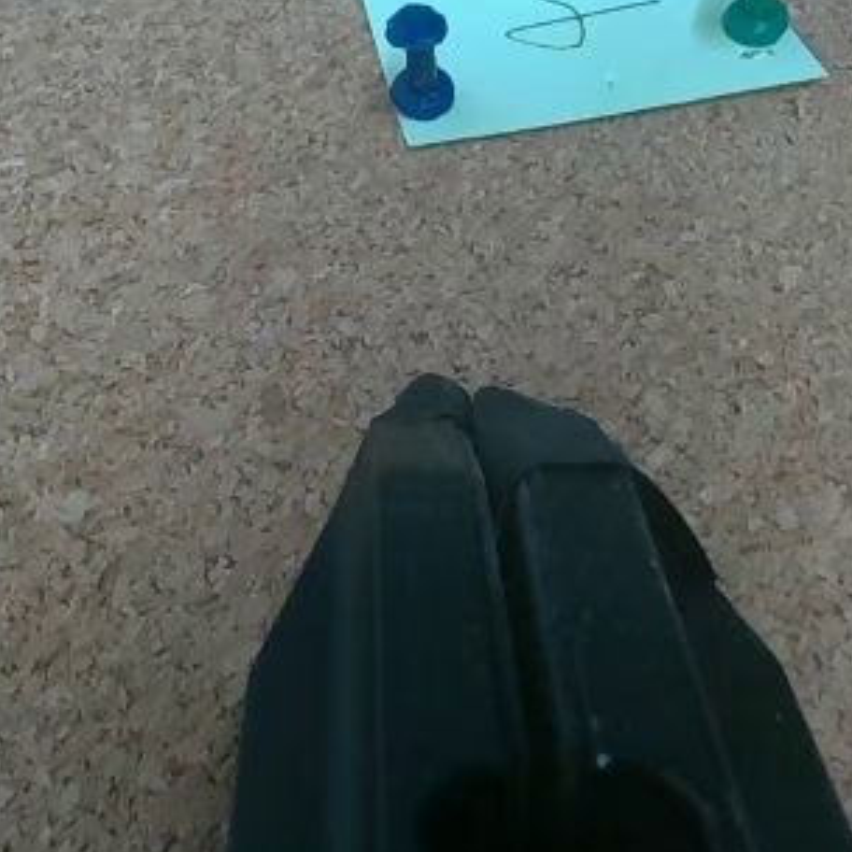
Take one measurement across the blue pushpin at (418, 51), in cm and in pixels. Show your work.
Real span ≈ 1.4 cm
Endpoints: (414, 3), (424, 118)
Span in the image = √((424 − 414)² + (118 − 3)²) = 115 px
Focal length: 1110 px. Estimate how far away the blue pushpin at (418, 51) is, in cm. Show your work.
Depth = focal length × real span / span in the image = 1110 × 1.4 / 115 = 13.5 cm
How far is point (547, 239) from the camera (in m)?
0.122
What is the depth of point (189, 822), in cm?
9.1
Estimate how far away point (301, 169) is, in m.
0.129
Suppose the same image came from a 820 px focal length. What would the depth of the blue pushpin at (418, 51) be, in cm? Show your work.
Depth = focal length × real span / span in the image = 820 × 1.4 / 115 = 10.0 cm
